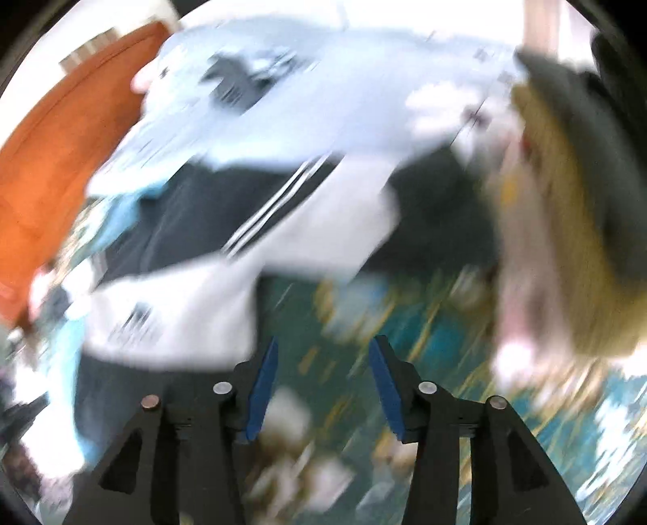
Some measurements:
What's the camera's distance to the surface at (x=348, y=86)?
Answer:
approximately 33.2 cm
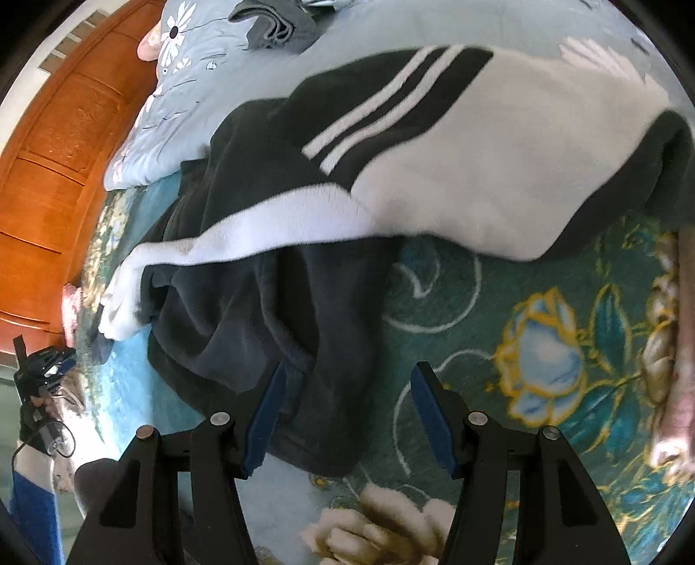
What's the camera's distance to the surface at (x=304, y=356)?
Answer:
approximately 17.7 cm
